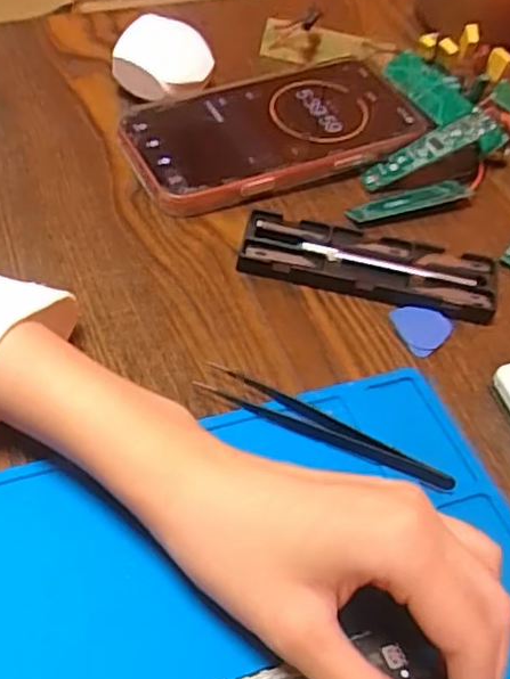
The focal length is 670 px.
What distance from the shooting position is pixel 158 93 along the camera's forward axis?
425 millimetres

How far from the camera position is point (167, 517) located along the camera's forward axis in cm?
21.0

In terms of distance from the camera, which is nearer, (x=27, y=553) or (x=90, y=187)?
(x=27, y=553)

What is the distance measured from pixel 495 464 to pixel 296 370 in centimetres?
9.6

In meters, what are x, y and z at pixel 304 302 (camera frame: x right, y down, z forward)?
(0.022, -0.014, 0.350)

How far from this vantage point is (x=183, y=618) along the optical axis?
226mm

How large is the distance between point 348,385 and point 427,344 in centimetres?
5.1

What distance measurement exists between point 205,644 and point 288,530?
5.8 centimetres

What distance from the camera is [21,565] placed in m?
0.23

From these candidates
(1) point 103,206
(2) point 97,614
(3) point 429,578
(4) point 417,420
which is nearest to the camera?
(3) point 429,578

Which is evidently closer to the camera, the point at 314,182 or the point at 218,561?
the point at 218,561

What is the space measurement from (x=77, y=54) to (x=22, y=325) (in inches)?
10.86

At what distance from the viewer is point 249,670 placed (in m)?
0.21

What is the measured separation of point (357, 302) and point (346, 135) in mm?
113

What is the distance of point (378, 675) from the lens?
0.643 feet

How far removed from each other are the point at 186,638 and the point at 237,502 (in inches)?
2.26

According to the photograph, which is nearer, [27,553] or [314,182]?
[27,553]

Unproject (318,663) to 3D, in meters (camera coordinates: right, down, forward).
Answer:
(0.020, 0.100, 0.194)

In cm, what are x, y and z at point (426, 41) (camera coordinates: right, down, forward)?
(10.2, -17.6, 49.8)

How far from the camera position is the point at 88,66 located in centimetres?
45.9

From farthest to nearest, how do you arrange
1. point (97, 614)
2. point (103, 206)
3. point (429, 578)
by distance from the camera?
point (103, 206) > point (97, 614) > point (429, 578)

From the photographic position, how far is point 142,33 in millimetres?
451

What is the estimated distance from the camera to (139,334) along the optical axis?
1.044 ft
